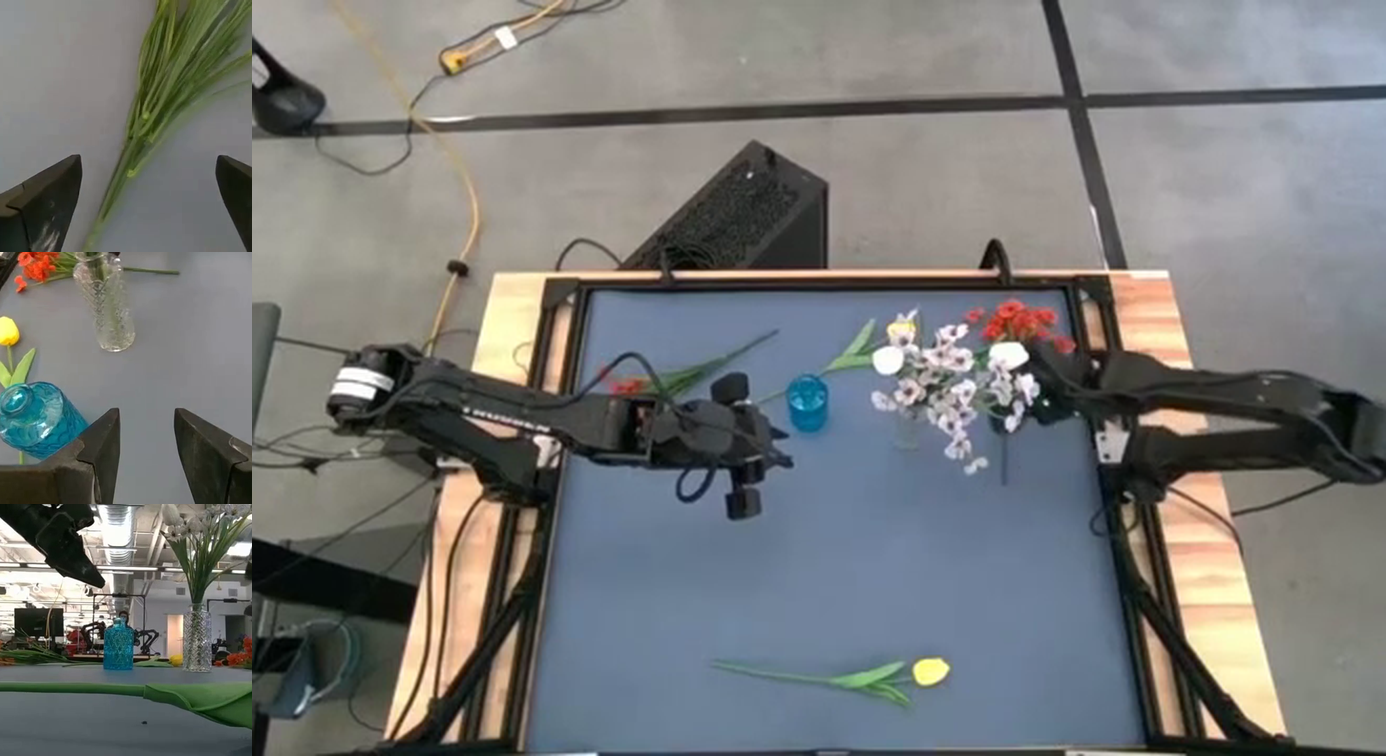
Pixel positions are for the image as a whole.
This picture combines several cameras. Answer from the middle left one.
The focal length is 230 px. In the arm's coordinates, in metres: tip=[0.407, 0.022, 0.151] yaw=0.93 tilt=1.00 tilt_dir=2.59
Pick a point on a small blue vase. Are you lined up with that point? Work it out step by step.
Small blue vase: pixel (33, 420)
Spot straight below the gripper: (158, 487)
Error right in the picture ≈ -0.095 m
Error up in the picture ≈ 0.034 m
Picture right, in the arm's axes = (cos(yaw), sin(yaw)) = (cos(0.93), sin(0.93)) = (0.598, 0.802)
Picture up, in the arm's axes = (-sin(yaw), cos(yaw)) = (-0.802, 0.598)
Move = error right · picture right + error up · picture up = -0.095 · (0.598, 0.802) + 0.034 · (-0.802, 0.598) = (-0.084, -0.056) m
Goal = tip + move = (0.407, 0.022) + (-0.084, -0.056) = (0.323, -0.034) m
Length of the move = √((-0.084)² + (-0.056)²) = 0.101 m
Lined up (within 0.02 m)? 0.101 ≥ 0.02, so no
